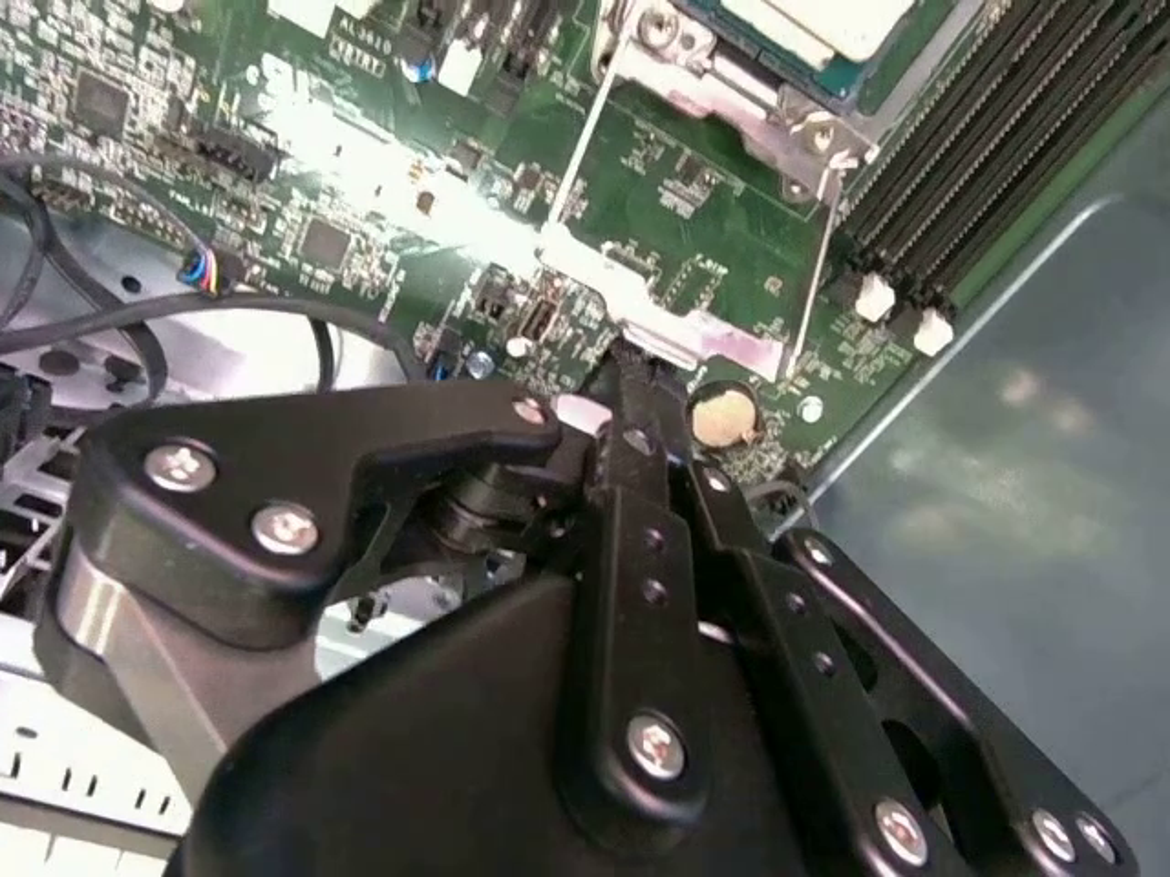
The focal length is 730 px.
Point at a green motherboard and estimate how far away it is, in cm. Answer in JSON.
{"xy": [395, 209], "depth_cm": 18.7}
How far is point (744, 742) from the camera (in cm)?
7.7
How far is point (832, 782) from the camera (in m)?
0.068
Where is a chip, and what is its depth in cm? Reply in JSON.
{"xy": [99, 101], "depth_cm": 17.1}
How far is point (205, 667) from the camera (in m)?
0.064
